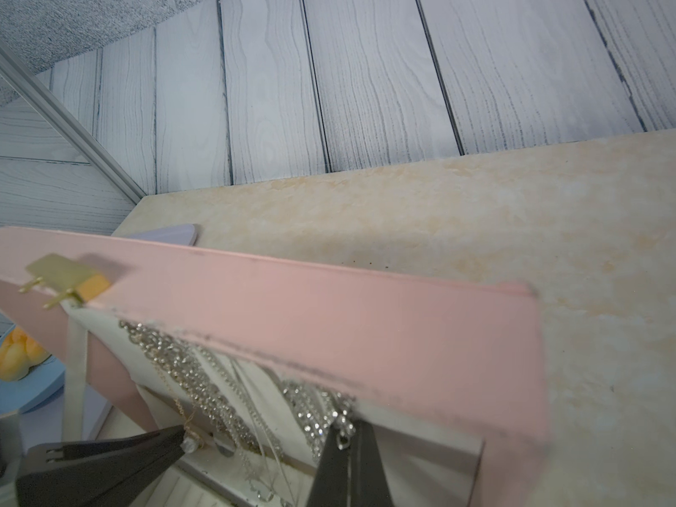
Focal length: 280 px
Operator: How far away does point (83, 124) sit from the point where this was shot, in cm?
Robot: 61.3 centimetres
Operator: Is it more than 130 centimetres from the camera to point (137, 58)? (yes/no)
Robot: no
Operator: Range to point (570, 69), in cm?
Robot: 33.9 centimetres
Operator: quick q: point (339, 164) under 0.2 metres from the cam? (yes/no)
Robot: no
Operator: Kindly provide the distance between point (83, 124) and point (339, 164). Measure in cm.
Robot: 55.2 centimetres
